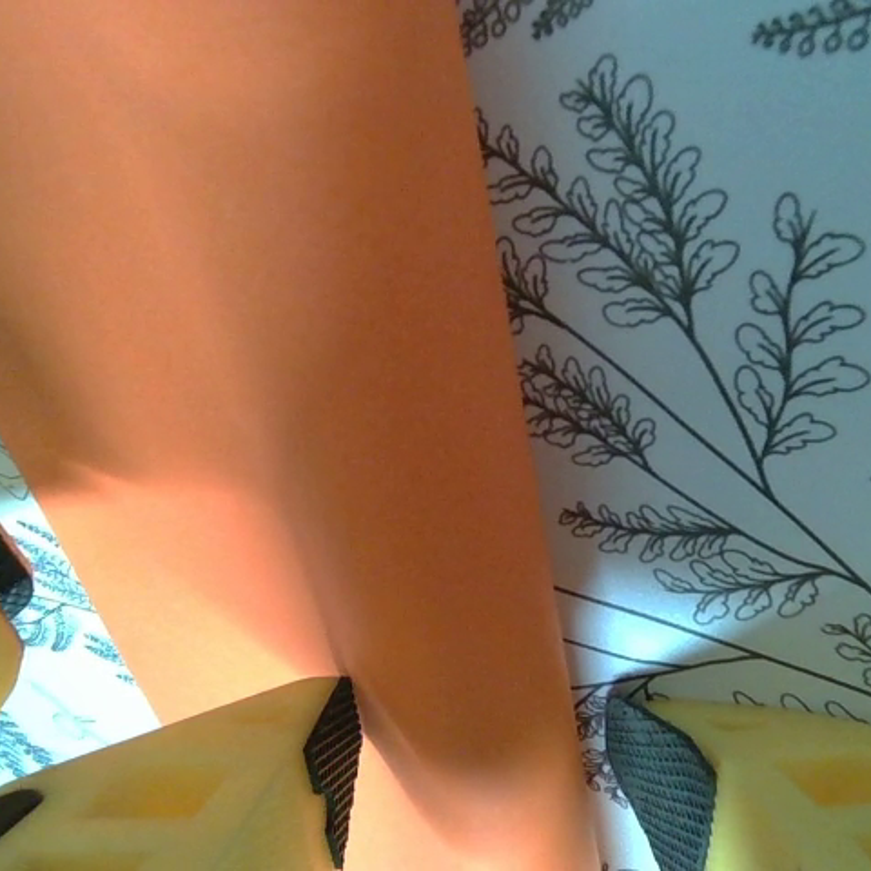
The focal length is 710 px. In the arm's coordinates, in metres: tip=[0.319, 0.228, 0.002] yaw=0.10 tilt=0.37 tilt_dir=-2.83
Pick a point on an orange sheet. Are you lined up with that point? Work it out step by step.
Orange sheet: at (207, 276)
Going straight down, the gripper lands at: (509, 704)
Error right in the picture ~ -0.032 m
Error up in the picture ~ 0.055 m
Picture right, in the arm's axes = (cos(yaw), sin(yaw)) = (cos(0.10), sin(0.10)) = (0.995, 0.100)
Picture up, in the arm's axes = (-sin(yaw), cos(yaw)) = (-0.100, 0.995)
Move = error right * picture right + error up * picture up = -0.032 * (0.995, 0.100) + 0.055 * (-0.100, 0.995) = (-0.037, 0.052) m
Goal = tip + move = (0.319, 0.228) + (-0.037, 0.052) = (0.282, 0.280) m
Distance to move = sqrt((-0.037)**2 + 0.052**2) = 0.064 m
Lined up (within 0.02 m)? 0.064 >= 0.02, so no
